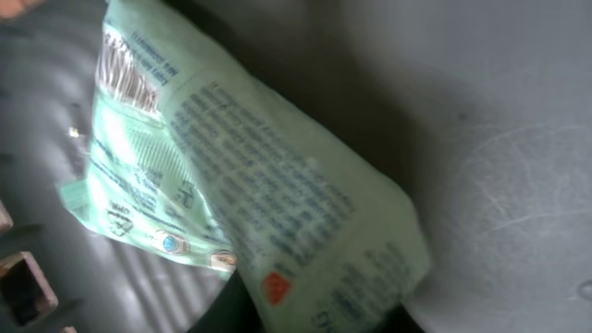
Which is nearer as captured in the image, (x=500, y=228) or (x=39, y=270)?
(x=500, y=228)

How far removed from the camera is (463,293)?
0.09m

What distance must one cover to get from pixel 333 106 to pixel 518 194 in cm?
5.5

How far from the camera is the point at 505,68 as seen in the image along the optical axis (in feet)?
0.23

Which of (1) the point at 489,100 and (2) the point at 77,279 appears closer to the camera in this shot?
(1) the point at 489,100

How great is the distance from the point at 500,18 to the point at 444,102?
2.1 cm

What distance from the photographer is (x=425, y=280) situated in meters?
0.09

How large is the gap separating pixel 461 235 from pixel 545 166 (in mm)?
28

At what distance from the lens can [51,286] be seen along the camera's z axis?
119 millimetres

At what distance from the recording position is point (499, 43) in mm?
70

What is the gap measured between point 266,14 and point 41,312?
0.451ft

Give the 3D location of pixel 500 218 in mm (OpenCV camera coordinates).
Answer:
(57, 14, 83)

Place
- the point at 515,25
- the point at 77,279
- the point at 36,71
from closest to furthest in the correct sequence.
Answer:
the point at 515,25 < the point at 36,71 < the point at 77,279

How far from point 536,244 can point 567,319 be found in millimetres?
26

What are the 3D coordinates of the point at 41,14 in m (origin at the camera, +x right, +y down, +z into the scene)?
(-0.076, -0.046, 0.089)

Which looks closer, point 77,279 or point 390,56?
point 390,56

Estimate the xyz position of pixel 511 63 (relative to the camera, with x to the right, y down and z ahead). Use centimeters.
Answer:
(5.1, -2.5, 7.1)

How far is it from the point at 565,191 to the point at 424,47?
5.2 centimetres

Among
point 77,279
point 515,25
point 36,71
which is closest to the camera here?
point 515,25

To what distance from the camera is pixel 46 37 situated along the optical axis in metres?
0.10

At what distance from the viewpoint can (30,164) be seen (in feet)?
0.37

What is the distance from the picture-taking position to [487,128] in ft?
0.25

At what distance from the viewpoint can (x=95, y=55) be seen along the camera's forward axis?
0.10m
